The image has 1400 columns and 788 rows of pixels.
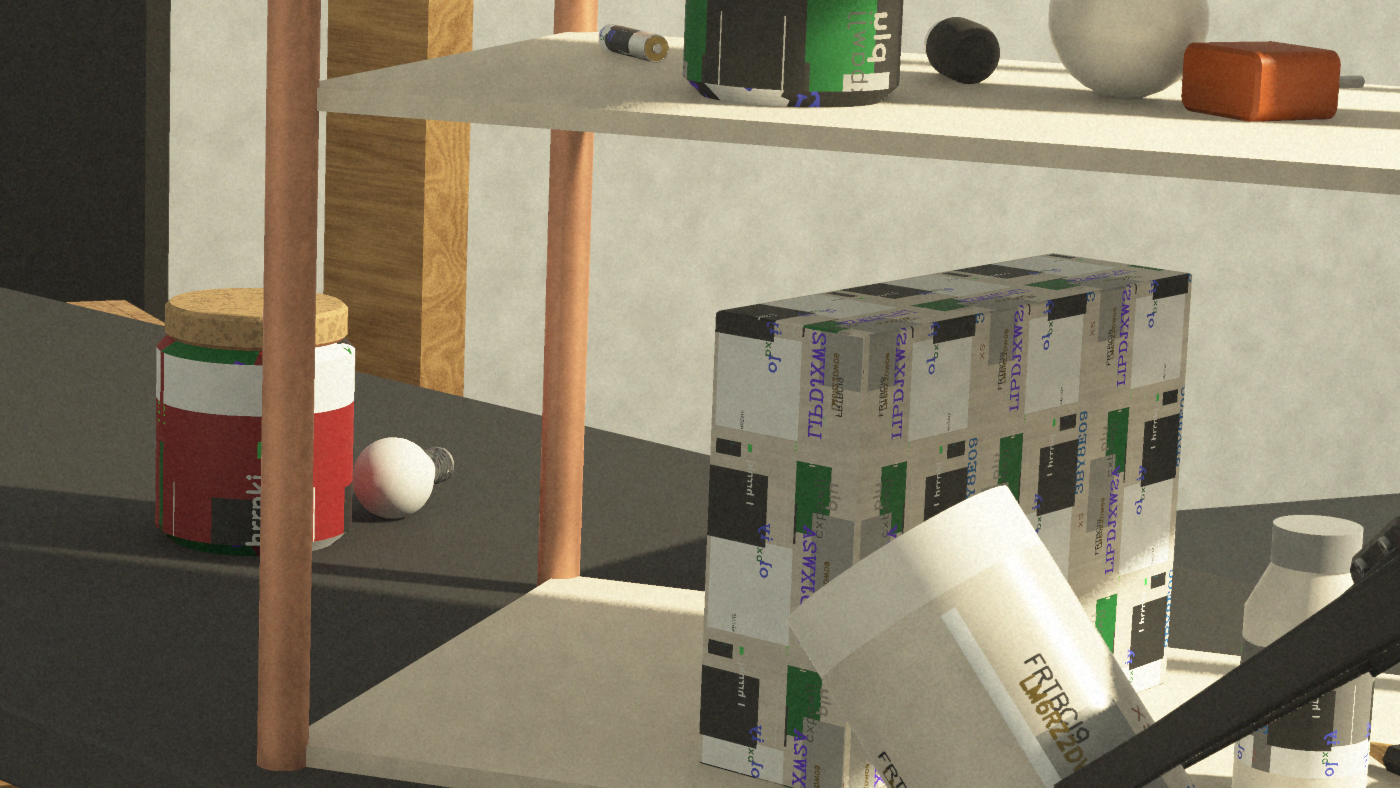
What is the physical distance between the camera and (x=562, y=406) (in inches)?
55.48

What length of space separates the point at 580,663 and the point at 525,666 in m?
0.022

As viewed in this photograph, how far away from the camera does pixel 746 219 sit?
469.1cm

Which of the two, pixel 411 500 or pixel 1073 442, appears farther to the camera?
pixel 411 500

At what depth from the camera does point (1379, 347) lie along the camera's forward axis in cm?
521.2

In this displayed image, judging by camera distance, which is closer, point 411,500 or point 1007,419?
point 1007,419

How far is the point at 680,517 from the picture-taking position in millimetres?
1577

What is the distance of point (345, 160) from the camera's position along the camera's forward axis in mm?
3460

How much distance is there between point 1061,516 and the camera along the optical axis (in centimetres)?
122.1

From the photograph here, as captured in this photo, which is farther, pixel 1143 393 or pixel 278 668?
pixel 1143 393

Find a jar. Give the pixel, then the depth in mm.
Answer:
(229,421), 1456 mm

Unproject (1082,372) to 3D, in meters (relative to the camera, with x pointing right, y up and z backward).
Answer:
(0.137, 0.008, -1.218)

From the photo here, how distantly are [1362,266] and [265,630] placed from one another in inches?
164.30

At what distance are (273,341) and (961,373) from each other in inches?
9.18

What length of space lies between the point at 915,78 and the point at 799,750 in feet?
0.851

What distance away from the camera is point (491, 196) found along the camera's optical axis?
4.518 meters

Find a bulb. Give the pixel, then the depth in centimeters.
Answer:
(398, 476), 153.3 centimeters

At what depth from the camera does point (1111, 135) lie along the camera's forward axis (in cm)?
108.7

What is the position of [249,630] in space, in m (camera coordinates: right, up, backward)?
(-0.179, -0.094, -1.354)
